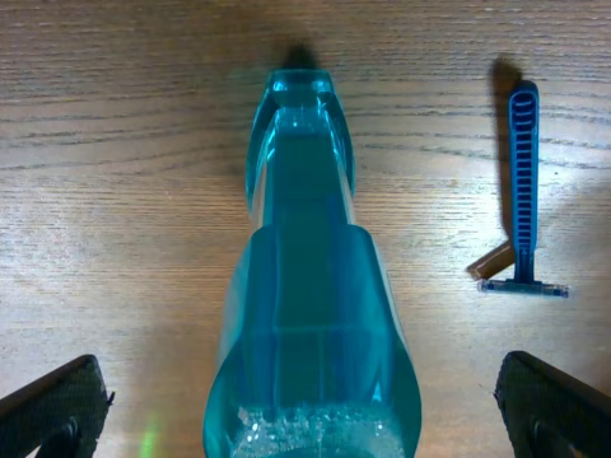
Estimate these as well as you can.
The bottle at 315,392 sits 0.055 metres from the camera.
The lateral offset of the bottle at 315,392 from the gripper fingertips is 0.002 metres to the right.
